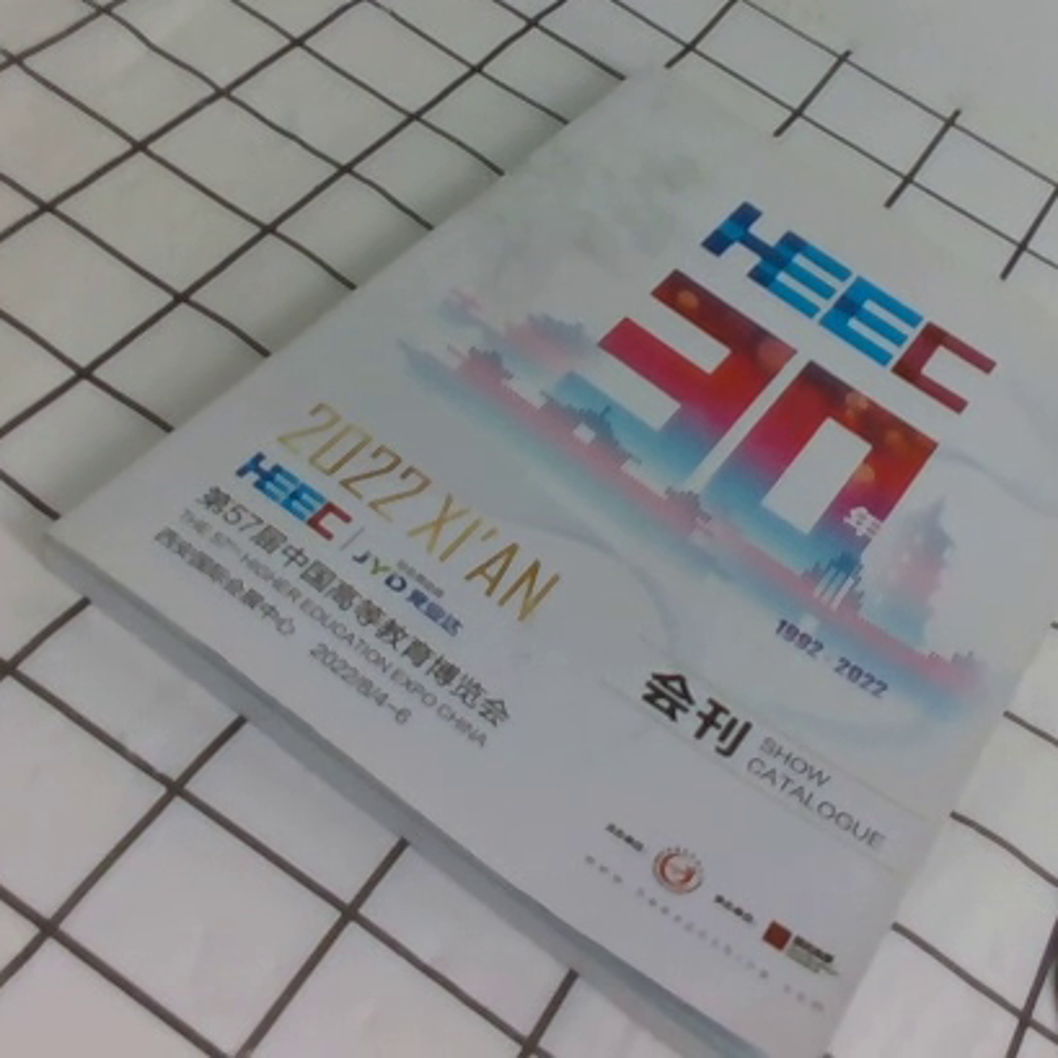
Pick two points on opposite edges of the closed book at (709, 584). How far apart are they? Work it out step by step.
True size: about 21.7 cm
Edges: (299, 342), (982, 746)
Apparent size = sqrt((982 - 299)^2 + (746 - 342)^2) = 794 px
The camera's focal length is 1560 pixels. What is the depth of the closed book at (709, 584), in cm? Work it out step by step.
Depth = focal length * true size / apparent size = 1560 * 21.7 / 794 = 42.6 cm
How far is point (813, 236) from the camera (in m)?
0.534
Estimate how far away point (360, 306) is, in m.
0.455
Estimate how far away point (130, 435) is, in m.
0.419
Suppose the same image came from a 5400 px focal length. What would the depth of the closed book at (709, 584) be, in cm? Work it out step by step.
Depth = focal length * true size / apparent size = 5400 * 21.7 / 794 = 147.6 cm
